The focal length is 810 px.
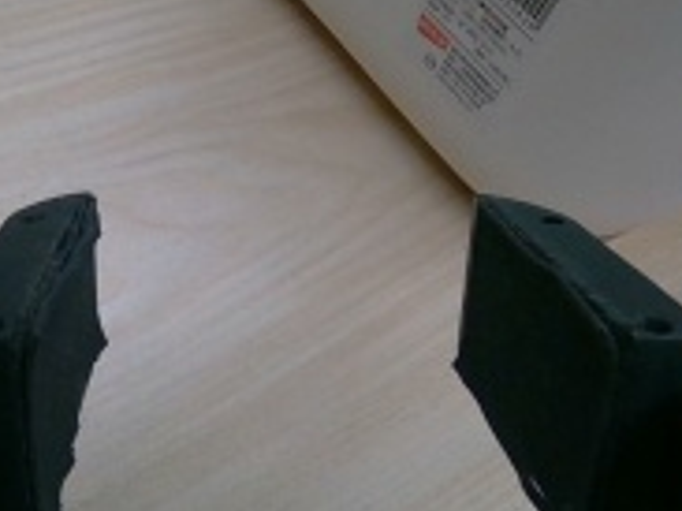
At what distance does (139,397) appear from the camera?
15.6cm

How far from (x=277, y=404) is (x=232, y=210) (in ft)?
0.158

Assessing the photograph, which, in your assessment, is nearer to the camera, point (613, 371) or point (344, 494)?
point (613, 371)

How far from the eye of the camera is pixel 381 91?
22.5cm

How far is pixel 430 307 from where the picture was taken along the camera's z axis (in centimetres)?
18.9

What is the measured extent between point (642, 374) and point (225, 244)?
119mm

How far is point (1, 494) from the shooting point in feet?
0.235

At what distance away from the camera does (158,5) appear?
219mm

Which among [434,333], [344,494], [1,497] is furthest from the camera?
[434,333]

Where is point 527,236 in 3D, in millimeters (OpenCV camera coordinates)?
(20, -2, 95)

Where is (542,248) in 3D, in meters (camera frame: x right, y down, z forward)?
(0.021, -0.001, 0.092)

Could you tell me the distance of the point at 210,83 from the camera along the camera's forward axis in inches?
8.20

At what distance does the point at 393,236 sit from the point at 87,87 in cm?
8.4

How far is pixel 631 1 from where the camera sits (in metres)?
0.150

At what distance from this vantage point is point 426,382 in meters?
0.178

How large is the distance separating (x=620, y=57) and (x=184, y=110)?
100 mm

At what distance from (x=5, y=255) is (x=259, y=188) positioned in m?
0.112

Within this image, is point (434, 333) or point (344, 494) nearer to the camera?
point (344, 494)

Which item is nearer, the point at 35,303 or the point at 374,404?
the point at 35,303

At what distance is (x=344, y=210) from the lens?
19.7 cm

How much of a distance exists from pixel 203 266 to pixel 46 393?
0.101 meters

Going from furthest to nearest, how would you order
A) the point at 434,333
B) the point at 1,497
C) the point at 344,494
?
1. the point at 434,333
2. the point at 344,494
3. the point at 1,497

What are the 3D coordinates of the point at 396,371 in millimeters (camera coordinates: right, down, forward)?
(11, 24, 177)
